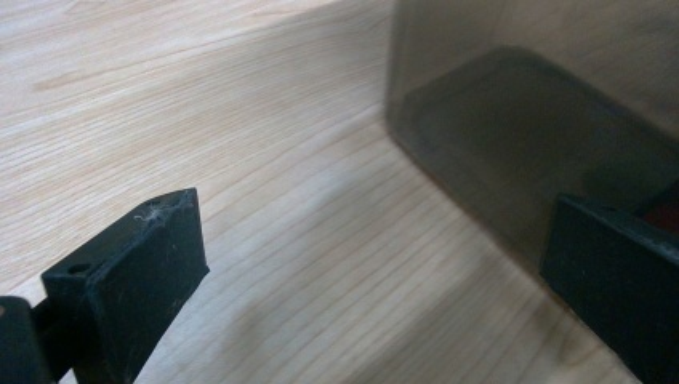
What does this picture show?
It shows a close-up view from a gripper with two black fingers, above a light wood-grain surface beside a smoky translucent container.
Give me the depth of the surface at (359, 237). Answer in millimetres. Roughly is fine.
134 millimeters, roughly.
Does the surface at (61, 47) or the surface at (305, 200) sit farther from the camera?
Looks like the surface at (61, 47).
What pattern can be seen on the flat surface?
It has a wood grain pattern of fine, roughly parallel lines.
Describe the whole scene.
Two dark gripper fingers reach in from the lower left and right edges over a pale surface with wood grain. At the upper right is a blurry, see-through container with a smoky brownish tint and rounded corners. Soft shadows fall across the surface, and part of something dark red shows at the right edge.
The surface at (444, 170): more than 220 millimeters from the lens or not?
no
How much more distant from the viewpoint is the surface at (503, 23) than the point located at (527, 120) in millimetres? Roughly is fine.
The gap is 49 millimeters.
